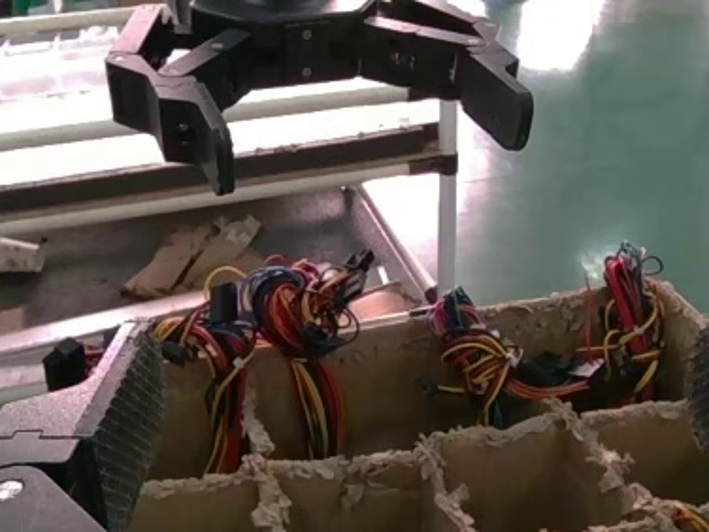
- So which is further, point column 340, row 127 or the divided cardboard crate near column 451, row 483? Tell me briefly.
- It would be point column 340, row 127.
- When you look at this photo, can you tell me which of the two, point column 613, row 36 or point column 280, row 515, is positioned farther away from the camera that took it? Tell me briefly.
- Point column 613, row 36, it's more distant.
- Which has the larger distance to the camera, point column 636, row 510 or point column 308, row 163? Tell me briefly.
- Farther: point column 308, row 163
